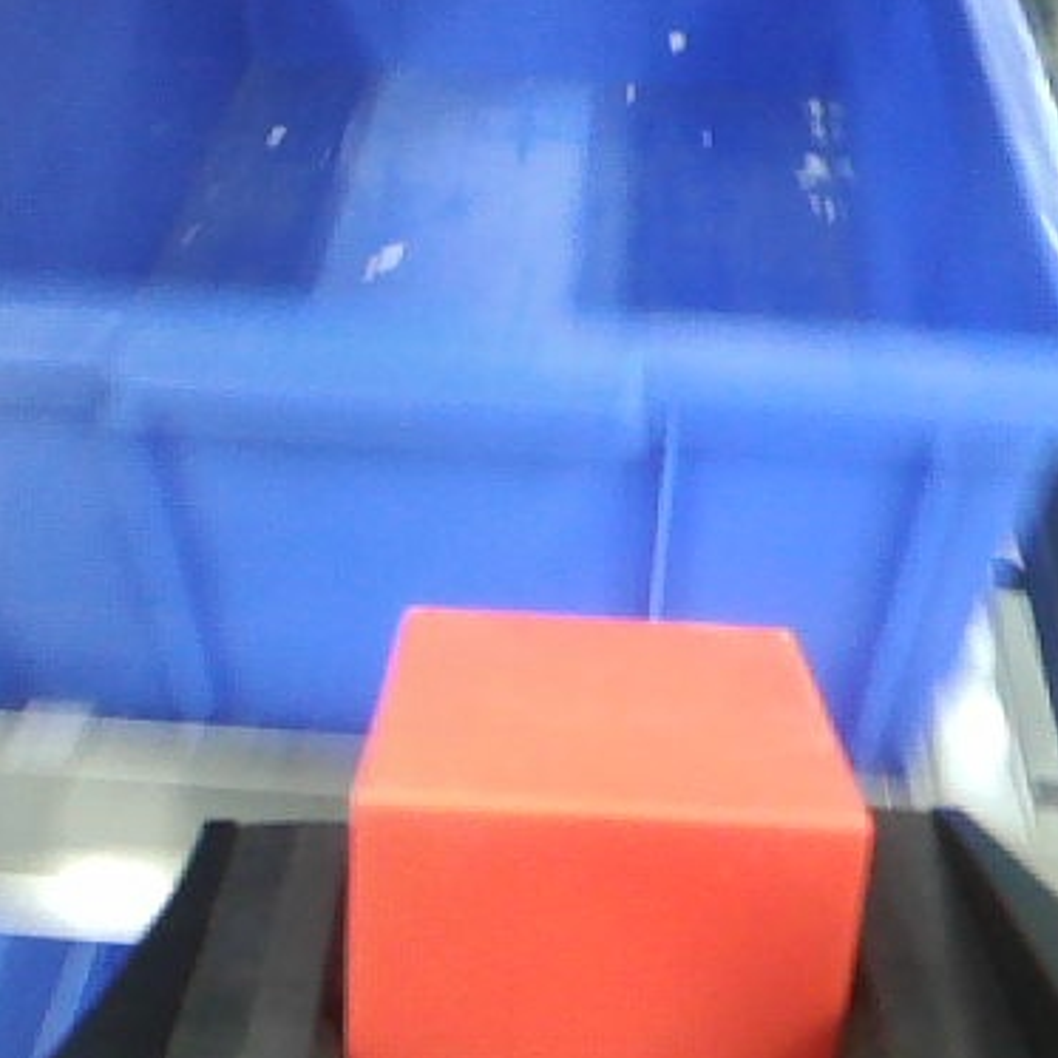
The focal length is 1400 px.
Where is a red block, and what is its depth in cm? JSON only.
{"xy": [616, 826], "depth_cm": 9.2}
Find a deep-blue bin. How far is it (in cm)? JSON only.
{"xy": [236, 279], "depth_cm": 63.9}
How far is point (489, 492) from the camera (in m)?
0.35
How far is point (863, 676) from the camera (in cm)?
41.4
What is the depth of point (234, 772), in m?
0.45
